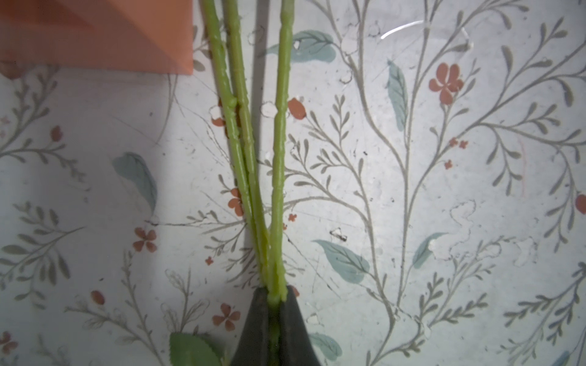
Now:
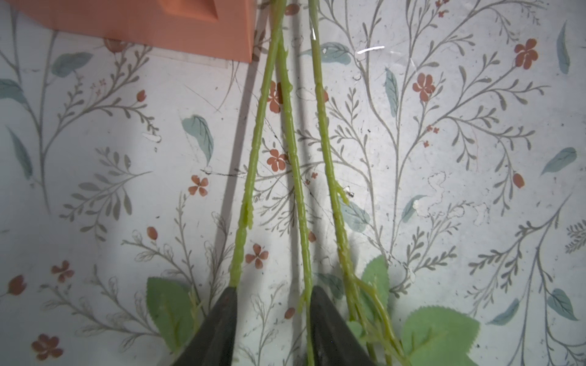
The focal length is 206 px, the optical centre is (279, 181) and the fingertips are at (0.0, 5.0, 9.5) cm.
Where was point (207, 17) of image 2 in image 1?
[77, 26]
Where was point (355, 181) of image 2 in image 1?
[347, 220]
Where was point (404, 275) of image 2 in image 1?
[416, 331]
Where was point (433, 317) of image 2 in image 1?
out of view
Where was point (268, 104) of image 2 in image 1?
[223, 130]
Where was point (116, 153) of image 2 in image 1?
[39, 208]
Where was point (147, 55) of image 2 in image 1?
[54, 78]
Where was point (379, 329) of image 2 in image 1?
out of view
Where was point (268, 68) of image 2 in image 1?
[216, 79]
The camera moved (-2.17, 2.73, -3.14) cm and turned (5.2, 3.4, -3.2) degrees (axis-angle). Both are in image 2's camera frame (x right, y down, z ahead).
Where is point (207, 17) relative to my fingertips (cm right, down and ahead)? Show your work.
Match in image 1: (77, 26)
Lens distortion: small
With the camera's turn undone = (77, 26) rotated by (-5.2, -3.4, 3.2) degrees = (75, 35)
Shift in x = 75 - 207 = -132 px
Pixels from centre = 75 - 279 = -204 px
Depth = (focal length * move right - pixels from centre * move ahead) / shift = (206 * (-2.17) - (-204) * (-3.14)) / (-132) = (-447.02 - 640.56) / (-132) = -1087.58 / (-132) = 8.2 cm
Right of the camera ~ -2.8 cm
Down from the camera ~ -6.2 cm
Offset = (right, down, depth) - fingertips = (-2.8, -6.2, 8.2) - (0.0, 5.0, 9.5) = (-2.8, -11.2, -1.3) cm
Between the fingers? no
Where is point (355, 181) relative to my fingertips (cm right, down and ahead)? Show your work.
Match in image 1: (347, 220)
Lens distortion: small
With the camera's turn undone = (347, 220) rotated by (-5.2, -3.4, 3.2) degrees = (332, 242)
Shift in y = 242 - 181 = 61 px
Pixels from centre = 242 - 181 = 61 px
Depth = (focal length * move down - pixels from centre * move ahead) / shift = (206 * 2.73 - 61 * (-3.14)) / 61 = (562.38 - (-191.54)) / 61 = 753.92 / 61 = 12.4 cm
Right of the camera = (x - centre x) * depth / focal length = (355 - 279) * 12.4 / 206 = 4.6 cm
Down from the camera = (y - centre y) * depth / focal length = (181 - 181) * 12.4 / 206 = 0.0 cm
Offset = (right, down, depth) - fingertips = (4.6, 0.0, 12.4) - (0.0, 5.0, 9.5) = (4.6, -5.0, 2.9) cm
Between the fingers? no
